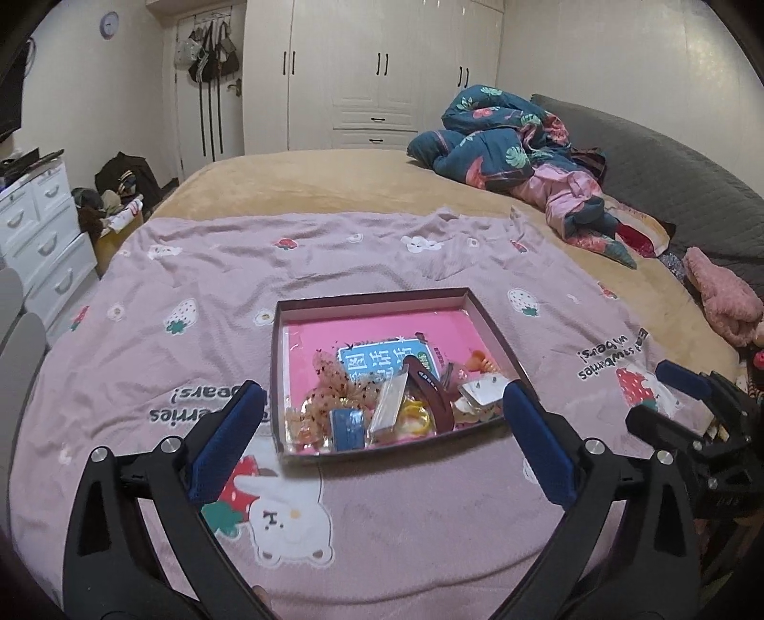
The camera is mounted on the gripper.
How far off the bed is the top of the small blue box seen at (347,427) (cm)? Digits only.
3
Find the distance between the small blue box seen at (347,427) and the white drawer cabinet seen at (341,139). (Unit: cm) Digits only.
260
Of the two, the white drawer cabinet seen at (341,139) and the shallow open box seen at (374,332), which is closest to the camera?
shallow open box
